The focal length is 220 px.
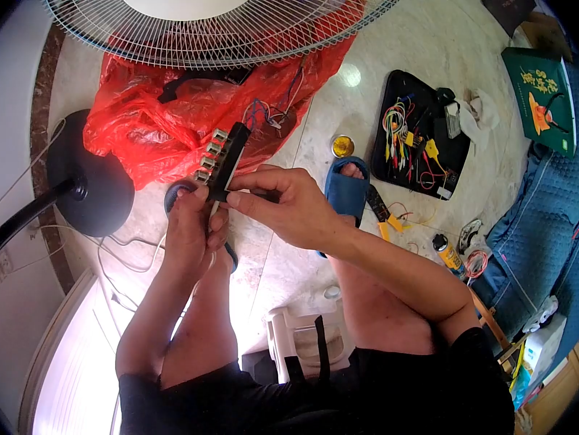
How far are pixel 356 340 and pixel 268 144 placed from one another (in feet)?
1.20

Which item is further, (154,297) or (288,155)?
(288,155)

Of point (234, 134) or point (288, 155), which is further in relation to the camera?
point (288, 155)

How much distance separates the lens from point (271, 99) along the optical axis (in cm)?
31.0

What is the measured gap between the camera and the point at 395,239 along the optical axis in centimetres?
63.9

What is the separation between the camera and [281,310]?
715mm

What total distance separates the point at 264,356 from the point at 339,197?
2.639ft

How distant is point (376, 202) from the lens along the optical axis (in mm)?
565

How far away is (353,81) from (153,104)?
40.6 cm

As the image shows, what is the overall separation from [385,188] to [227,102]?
0.44m

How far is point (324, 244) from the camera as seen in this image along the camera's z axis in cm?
22.5

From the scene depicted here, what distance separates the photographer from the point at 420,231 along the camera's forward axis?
0.65m

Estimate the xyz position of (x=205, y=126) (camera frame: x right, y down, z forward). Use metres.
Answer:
(-0.135, -0.149, 0.320)

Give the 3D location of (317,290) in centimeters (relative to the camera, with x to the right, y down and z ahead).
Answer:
(9.4, 24.0, 69.8)

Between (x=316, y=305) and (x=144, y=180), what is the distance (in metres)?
0.66

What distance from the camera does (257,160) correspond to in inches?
16.07

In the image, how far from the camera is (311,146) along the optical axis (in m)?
0.48

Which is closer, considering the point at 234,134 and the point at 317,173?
the point at 234,134

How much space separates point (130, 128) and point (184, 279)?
267 millimetres

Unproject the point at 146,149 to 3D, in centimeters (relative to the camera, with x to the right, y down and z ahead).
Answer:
(-25.7, -12.5, 32.5)

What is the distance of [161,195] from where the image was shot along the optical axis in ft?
1.60
